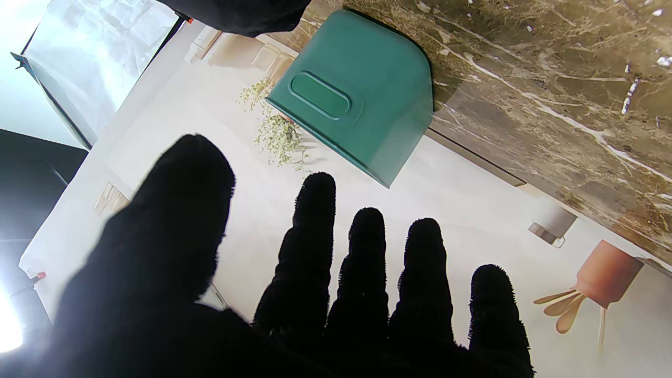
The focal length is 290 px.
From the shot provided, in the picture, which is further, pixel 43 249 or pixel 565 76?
pixel 43 249

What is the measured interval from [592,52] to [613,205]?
0.263 metres

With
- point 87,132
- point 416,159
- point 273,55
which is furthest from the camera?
point 87,132

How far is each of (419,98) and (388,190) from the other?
0.324 meters

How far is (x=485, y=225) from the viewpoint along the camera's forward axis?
575 mm

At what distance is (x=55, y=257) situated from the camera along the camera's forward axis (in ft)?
3.381

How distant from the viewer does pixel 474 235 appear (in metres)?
0.579

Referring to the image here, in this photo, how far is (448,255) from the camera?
1.933 feet

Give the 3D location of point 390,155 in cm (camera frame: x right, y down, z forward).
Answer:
(6.8, -5.1, 38.5)

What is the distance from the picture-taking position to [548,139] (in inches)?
12.50

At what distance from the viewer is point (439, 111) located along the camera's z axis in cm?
45.0

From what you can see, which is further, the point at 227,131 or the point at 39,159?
the point at 39,159

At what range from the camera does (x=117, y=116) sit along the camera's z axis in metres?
1.055

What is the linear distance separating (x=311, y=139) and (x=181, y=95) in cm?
53.3

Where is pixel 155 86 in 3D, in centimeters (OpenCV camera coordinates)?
(-66.0, -38.1, 101.5)

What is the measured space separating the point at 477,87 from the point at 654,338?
1.660 feet

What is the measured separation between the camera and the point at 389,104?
1.044 feet

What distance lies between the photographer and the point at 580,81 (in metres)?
0.215

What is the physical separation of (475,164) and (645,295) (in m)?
0.345

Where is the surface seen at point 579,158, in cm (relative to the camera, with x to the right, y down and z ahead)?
(26.0, -3.8, 30.8)

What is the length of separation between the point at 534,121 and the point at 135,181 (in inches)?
43.84

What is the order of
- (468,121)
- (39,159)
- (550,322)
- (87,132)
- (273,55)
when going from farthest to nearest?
1. (39,159)
2. (87,132)
3. (273,55)
4. (550,322)
5. (468,121)

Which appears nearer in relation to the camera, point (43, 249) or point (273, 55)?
point (273, 55)
